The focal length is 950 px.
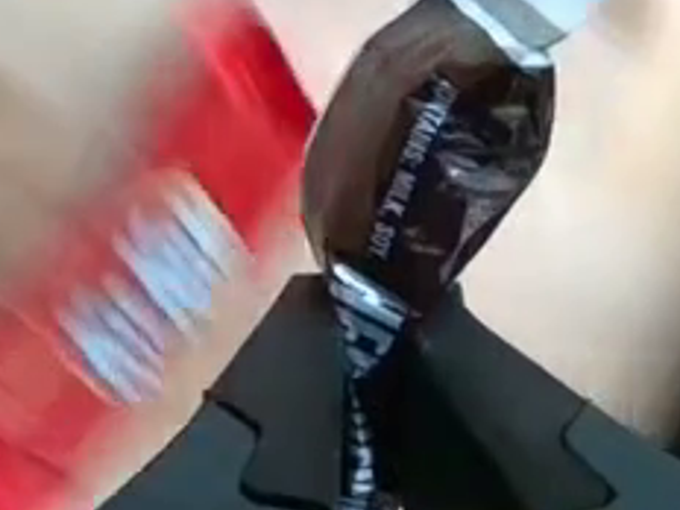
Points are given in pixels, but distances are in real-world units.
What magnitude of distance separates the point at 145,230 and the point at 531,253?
83 mm

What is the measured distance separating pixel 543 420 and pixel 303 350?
2.3 centimetres

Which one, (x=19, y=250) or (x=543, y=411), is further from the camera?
(x=19, y=250)

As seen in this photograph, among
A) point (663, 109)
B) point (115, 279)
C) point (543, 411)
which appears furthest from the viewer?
point (663, 109)

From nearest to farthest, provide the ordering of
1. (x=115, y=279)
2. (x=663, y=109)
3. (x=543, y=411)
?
(x=543, y=411)
(x=115, y=279)
(x=663, y=109)

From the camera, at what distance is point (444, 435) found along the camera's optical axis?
8.1cm

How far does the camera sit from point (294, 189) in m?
0.166

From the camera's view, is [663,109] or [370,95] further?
[663,109]

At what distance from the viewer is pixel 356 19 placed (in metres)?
0.175

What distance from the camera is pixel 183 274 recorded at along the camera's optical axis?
0.163m

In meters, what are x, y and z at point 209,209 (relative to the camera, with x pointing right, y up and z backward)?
(-0.022, 0.008, -0.161)

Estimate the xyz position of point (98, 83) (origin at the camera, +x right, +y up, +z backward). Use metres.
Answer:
(-0.042, 0.030, -0.161)

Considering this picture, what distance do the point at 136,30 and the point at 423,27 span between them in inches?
3.42

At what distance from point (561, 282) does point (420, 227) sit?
0.120 meters

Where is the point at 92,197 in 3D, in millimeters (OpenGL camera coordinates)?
(-43, 10, -165)

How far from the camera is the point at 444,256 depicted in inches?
3.62

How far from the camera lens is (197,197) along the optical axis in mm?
160

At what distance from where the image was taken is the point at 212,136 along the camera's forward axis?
0.159 metres

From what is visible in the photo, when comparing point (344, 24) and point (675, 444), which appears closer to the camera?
point (344, 24)

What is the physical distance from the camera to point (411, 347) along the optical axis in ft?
0.300

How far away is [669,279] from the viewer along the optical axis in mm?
214

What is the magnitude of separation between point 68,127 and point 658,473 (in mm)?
121

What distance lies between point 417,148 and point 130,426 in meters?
0.103
